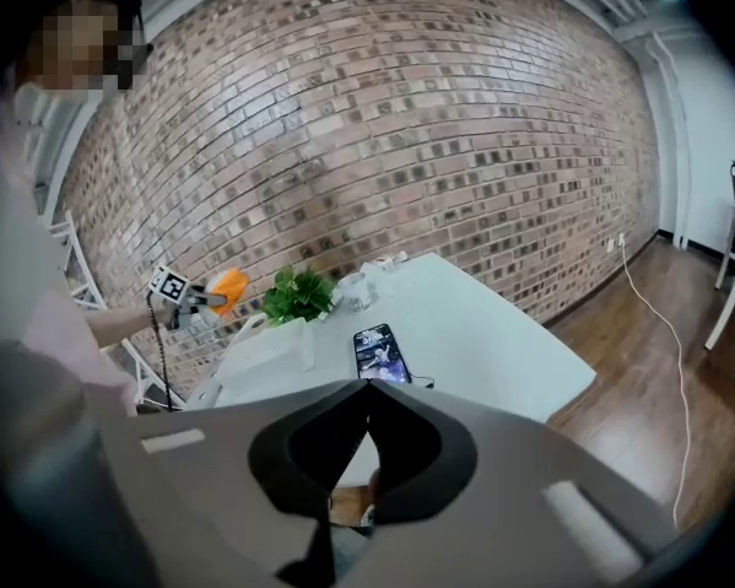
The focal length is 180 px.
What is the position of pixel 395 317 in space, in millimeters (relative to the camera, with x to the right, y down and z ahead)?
(61, 50, 393)

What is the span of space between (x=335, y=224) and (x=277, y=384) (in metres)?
0.495

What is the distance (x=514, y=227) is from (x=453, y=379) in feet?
2.511

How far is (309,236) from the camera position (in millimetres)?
600

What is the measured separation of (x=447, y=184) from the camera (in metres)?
0.556

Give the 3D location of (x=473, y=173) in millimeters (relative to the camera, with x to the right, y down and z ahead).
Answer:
(378, -436, 539)

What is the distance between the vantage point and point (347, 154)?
498 millimetres

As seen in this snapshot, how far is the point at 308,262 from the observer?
0.637 metres

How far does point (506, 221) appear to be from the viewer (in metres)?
0.621

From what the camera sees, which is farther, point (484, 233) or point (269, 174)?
point (484, 233)

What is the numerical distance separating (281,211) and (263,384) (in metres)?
0.514

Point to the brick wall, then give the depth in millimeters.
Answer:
(388,140), 486 millimeters

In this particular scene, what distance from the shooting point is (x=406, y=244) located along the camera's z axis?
2.098ft

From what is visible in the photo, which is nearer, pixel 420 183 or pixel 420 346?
pixel 420 346

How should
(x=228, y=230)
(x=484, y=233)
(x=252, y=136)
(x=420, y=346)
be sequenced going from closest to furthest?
(x=420, y=346)
(x=252, y=136)
(x=228, y=230)
(x=484, y=233)

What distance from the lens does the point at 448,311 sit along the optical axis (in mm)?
348

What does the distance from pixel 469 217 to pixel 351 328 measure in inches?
23.14

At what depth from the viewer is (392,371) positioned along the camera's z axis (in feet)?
0.886
